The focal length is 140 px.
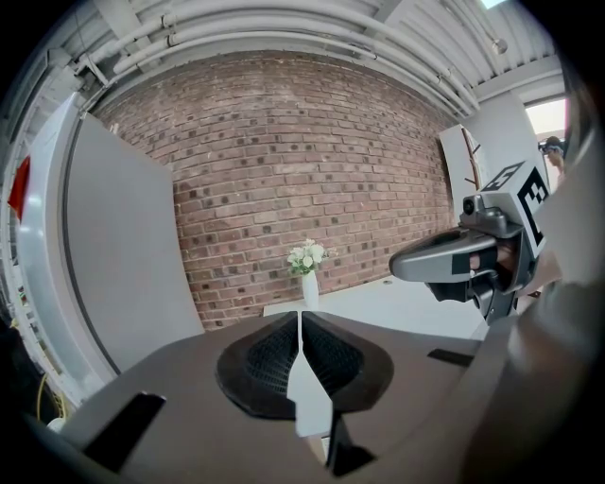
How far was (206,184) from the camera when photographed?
1.970ft

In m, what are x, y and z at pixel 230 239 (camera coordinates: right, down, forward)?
(-0.345, -0.014, 0.652)

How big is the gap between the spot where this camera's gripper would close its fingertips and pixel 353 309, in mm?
594

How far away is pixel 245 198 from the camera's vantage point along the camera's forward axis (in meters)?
0.650

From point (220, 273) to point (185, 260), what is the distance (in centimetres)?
20.0

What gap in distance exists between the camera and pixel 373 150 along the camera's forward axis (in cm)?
78.1

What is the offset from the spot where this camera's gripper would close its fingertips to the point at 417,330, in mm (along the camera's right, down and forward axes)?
(405, 259, 264)

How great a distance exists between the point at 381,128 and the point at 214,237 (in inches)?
51.13

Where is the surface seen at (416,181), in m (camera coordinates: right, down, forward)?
(0.907, -0.477, 0.890)

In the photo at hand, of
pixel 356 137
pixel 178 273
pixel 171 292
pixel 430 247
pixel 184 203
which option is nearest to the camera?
pixel 430 247

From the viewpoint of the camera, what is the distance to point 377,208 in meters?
0.817

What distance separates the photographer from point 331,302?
685 millimetres

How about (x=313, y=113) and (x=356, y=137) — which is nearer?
(x=313, y=113)

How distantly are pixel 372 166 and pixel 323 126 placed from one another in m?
0.393

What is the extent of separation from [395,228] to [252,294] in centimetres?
98.3

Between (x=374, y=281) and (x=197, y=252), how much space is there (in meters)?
1.032

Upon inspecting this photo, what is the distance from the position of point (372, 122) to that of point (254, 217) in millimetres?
1039

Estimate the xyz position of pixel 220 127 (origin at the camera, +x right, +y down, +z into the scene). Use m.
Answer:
(-0.429, -0.618, 0.577)

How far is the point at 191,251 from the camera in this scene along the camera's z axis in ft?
2.013

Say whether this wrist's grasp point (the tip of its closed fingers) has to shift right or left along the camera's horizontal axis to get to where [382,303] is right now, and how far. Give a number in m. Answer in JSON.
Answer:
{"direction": "right", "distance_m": 0.376}

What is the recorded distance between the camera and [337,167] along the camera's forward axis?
2.419 feet

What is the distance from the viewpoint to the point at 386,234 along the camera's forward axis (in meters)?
0.849

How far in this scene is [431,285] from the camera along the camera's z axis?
0.437 ft

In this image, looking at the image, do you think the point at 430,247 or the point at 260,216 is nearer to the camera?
the point at 430,247

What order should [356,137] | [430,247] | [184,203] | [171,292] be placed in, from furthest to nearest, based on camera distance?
[356,137]
[184,203]
[171,292]
[430,247]

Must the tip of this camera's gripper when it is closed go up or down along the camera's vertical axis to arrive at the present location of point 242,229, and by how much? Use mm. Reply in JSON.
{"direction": "up", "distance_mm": 118}

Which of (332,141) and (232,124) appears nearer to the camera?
(232,124)
